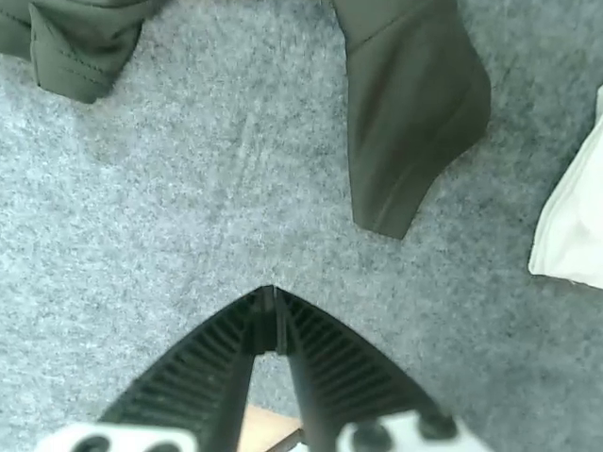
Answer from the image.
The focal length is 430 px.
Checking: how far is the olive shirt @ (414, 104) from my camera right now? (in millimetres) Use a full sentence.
In this image, the depth of the olive shirt @ (414, 104) is roughly 192 millimetres.
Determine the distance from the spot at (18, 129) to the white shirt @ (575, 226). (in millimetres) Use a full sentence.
The segment joining the spot at (18, 129) and the white shirt @ (575, 226) has a length of 293 millimetres.
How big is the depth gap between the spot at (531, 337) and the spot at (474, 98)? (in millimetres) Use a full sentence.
The distance from the camera to the spot at (531, 337) exceeds that to the spot at (474, 98) by 52 millimetres.
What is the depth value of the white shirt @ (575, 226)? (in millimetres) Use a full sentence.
From where the picture was taken, the white shirt @ (575, 226) is about 226 millimetres away.
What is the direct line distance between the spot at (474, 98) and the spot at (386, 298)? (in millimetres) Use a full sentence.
distance from the spot at (474, 98) to the spot at (386, 298) is roughly 113 millimetres
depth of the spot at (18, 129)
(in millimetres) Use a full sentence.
The z-distance from the camera to the spot at (18, 129) is 217 millimetres.
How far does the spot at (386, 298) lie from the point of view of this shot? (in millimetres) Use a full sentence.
The camera is separated from the spot at (386, 298) by 239 millimetres.
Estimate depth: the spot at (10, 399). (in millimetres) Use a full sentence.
The camera sees the spot at (10, 399) at a depth of 253 millimetres.
